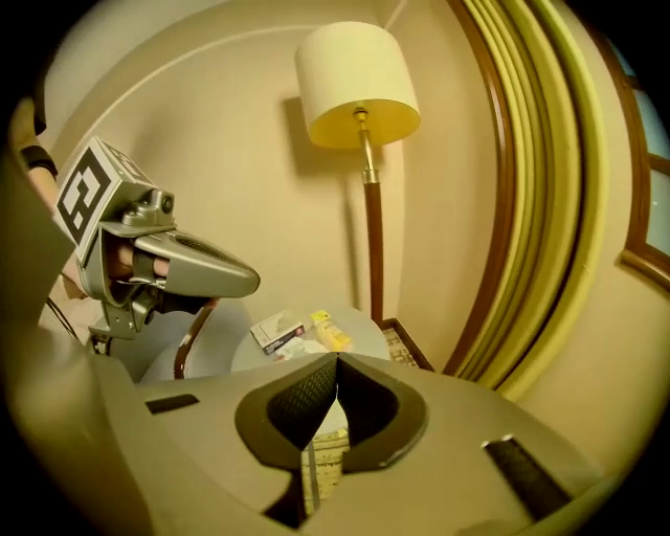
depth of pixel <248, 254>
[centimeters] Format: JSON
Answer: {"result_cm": 81.3}
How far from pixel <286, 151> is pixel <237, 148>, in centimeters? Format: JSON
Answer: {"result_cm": 25.6}
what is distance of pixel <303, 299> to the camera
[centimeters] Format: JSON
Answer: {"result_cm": 98.4}
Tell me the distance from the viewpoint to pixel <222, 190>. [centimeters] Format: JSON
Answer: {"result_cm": 65.3}
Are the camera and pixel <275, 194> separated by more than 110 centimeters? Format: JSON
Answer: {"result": false}
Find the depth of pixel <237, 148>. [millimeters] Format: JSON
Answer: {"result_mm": 585}
